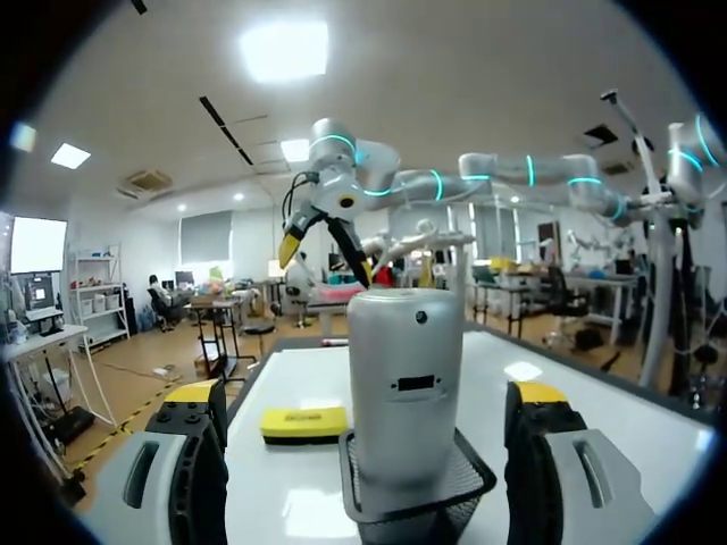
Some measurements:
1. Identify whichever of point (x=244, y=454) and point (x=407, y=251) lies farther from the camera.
point (x=407, y=251)
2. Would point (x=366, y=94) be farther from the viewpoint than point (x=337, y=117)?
no
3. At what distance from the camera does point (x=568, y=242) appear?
2.93 m
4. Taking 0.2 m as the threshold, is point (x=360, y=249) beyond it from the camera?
yes
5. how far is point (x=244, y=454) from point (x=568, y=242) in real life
4.46 m
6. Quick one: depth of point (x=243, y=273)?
4.42 m
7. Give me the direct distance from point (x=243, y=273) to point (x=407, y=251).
3.93 m
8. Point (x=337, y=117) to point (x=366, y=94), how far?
0.50 m
